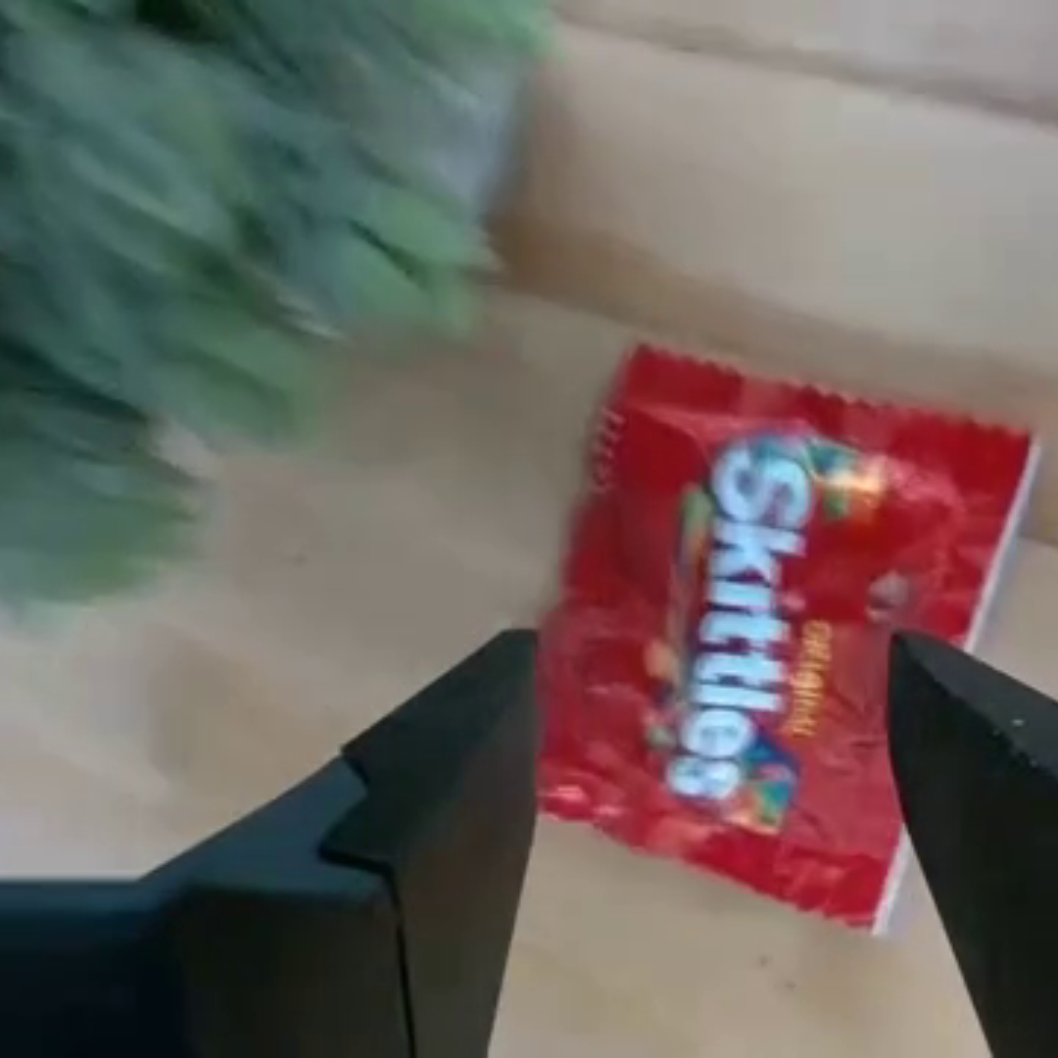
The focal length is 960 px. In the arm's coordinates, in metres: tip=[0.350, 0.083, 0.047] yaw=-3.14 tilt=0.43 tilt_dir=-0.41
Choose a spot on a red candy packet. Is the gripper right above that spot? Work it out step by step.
Red candy packet: pixel (800, 512)
Going straight down, the gripper lands at: (826, 594)
Gap right in the image ≈ -0.005 m
Gap up in the image ≈ 0.012 m
Image right, in the arm's axes = (cos(yaw), sin(yaw)) = (cos(-3.14), sin(-3.14)) = (-1.000, -0.002)
Image up, in the arm's axes = (-sin(yaw), cos(yaw)) = (0.002, -1.000)
Move = gap right × image right + gap up × image up = -0.005 × (-1.000, -0.002) + 0.012 × (0.002, -1.000) = (0.005, -0.012) m
Target = tip + move = (0.350, 0.083) + (0.005, -0.012) = (0.355, 0.071) m
Length of the move = √(0.005² + (-0.012)²) = 0.013 m
Lined up (within 0.02 m)? 0.013 < 0.02, so yes
